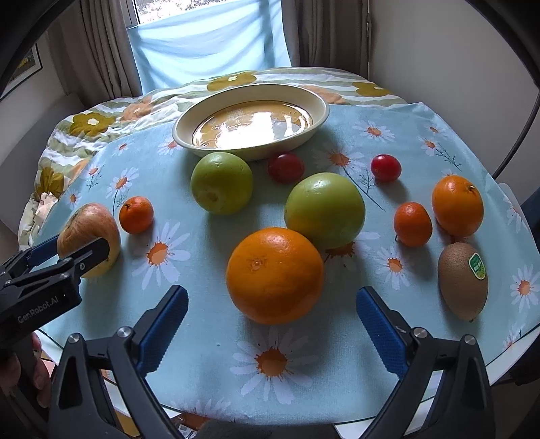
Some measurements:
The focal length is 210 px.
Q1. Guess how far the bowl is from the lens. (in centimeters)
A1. 25.7 cm

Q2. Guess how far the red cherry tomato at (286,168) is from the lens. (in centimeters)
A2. 17.8 cm

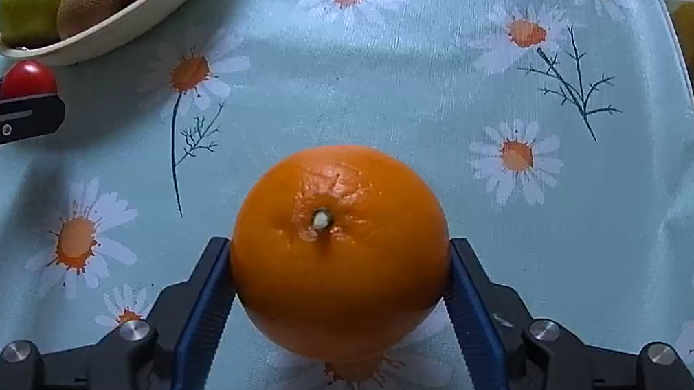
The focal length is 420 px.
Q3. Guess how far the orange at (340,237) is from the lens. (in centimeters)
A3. 9.3 cm

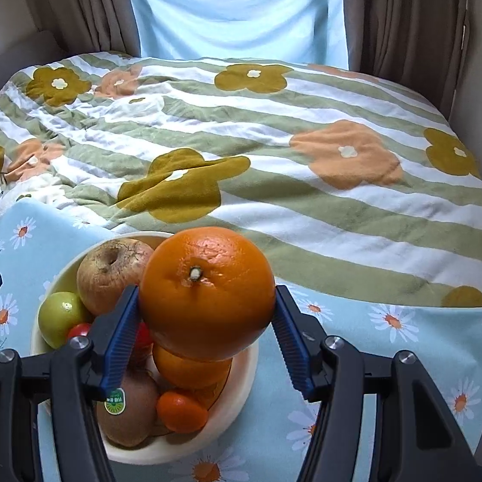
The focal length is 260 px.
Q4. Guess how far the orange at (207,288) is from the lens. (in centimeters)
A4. 9.2 cm

